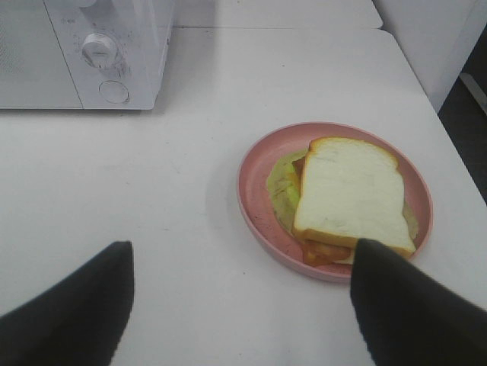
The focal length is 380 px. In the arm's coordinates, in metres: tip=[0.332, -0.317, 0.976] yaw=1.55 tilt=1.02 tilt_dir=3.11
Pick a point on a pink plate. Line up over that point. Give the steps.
Pink plate: pixel (259, 191)
Where the gripper would land: below the image
Offset right in the image ≈ 0.031 m
Offset up in the image ≈ 0.194 m
Image right, in the arm's axes = (cos(yaw), sin(yaw)) = (cos(1.55), sin(1.55)) = (0.021, 1.000)
Image up, in the arm's axes = (-sin(yaw), cos(yaw)) = (-1.000, 0.021)
Move = offset right · image right + offset up · image up = 0.031 · (0.021, 1.000) + 0.194 · (-1.000, 0.021) = (-0.193, 0.035) m
Goal = tip + move = (0.332, -0.317) + (-0.193, 0.035) = (0.139, -0.282) m
Length of the move = √((-0.193)² + 0.035²) = 0.196 m
Already lined up (within 0.02 m)? 0.196 ≥ 0.02, so no
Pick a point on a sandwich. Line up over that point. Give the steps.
Sandwich: pixel (351, 202)
Where the gripper would land: below the image
Offset right in the image ≈ 0.116 m
Offset up in the image ≈ 0.150 m
Image right, in the arm's axes = (cos(yaw), sin(yaw)) = (cos(1.55), sin(1.55)) = (0.021, 1.000)
Image up, in the arm's axes = (-sin(yaw), cos(yaw)) = (-1.000, 0.021)
Move = offset right · image right + offset up · image up = 0.116 · (0.021, 1.000) + 0.150 · (-1.000, 0.021) = (-0.148, 0.119) m
Goal = tip + move = (0.332, -0.317) + (-0.148, 0.119) = (0.184, -0.198) m
Length of the move = √((-0.148)² + 0.119²) = 0.190 m
Already lined up (within 0.02 m)? 0.190 ≥ 0.02, so no
